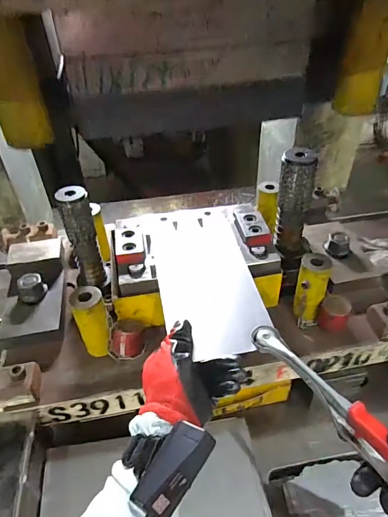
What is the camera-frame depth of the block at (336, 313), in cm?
54.1
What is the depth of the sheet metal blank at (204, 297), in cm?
51.1
